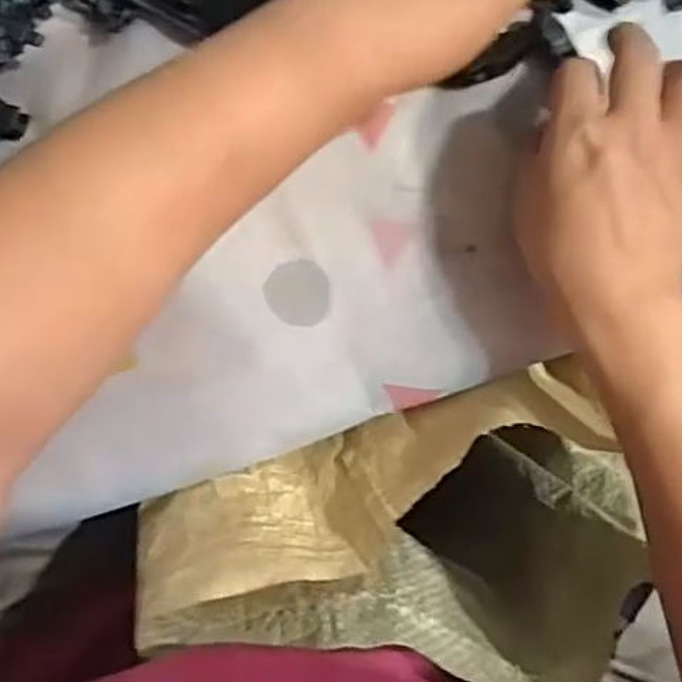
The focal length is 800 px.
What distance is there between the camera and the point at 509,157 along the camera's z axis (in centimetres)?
38.0

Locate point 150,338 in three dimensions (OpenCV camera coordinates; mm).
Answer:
(-86, -3, 372)

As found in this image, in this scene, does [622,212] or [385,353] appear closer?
[622,212]

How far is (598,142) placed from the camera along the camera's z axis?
0.31 metres

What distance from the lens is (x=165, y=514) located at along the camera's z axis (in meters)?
0.39

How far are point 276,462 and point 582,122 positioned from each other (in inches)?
8.71

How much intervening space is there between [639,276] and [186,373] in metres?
0.20

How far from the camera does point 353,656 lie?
12.75 inches

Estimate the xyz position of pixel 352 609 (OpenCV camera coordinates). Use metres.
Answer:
(0.006, 0.112, 0.359)

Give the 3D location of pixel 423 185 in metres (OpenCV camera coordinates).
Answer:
(0.041, -0.078, 0.385)

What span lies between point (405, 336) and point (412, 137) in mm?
98

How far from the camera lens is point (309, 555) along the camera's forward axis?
0.36 m

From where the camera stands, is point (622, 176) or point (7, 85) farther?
point (7, 85)

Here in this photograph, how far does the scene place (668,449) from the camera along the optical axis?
310mm

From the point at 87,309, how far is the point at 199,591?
0.464 ft

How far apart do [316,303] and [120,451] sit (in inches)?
4.35

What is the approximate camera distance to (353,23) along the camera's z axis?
0.27 metres

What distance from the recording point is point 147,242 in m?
0.25

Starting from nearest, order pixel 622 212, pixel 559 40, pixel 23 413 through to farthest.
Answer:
pixel 23 413, pixel 622 212, pixel 559 40

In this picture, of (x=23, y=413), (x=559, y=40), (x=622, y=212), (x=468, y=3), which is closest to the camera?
(x=23, y=413)

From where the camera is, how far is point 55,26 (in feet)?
1.26

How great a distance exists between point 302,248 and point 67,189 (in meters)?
0.15

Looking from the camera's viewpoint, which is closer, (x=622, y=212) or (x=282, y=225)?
(x=622, y=212)
